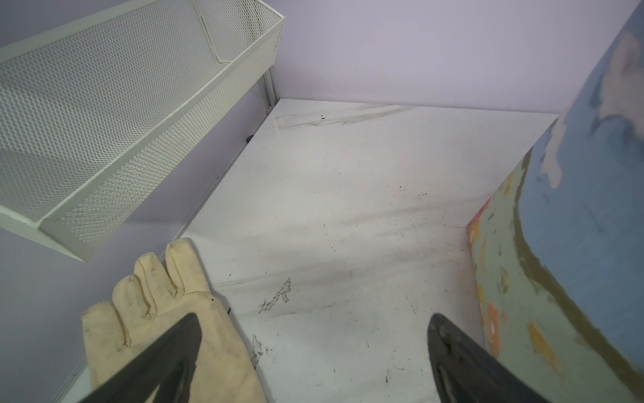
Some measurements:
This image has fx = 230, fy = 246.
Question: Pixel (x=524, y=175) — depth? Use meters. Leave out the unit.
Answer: 0.18

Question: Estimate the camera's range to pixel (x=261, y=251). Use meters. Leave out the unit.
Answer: 0.30

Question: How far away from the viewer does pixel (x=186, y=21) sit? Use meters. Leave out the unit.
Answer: 0.31

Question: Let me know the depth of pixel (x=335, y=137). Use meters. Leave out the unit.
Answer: 0.44

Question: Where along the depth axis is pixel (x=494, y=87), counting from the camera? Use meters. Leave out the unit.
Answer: 0.43

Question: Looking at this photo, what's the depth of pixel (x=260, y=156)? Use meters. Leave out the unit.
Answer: 0.43

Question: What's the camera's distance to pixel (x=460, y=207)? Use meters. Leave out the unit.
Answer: 0.31

